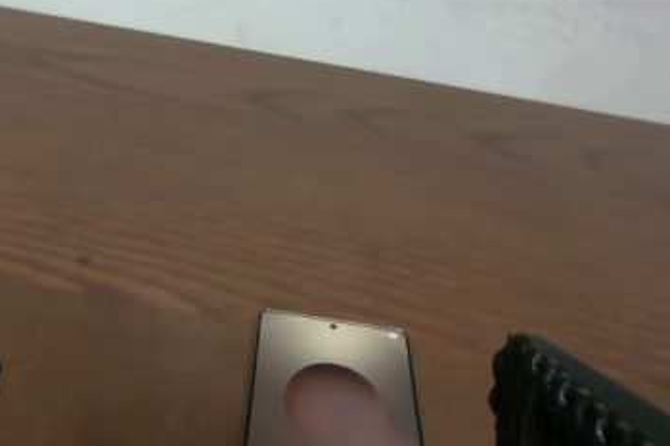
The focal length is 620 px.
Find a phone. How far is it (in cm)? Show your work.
Position in the image: (332, 423)
Edges: (249, 401), (416, 401)
Apparent size = 416 - 249 = 167 px
True size: about 7.9 cm
Distance from the camera = focal length * true size / apparent size = 620 * 7.9 / 167 = 29.3 cm
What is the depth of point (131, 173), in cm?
41.5
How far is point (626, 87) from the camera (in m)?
0.603
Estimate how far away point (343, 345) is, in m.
0.310
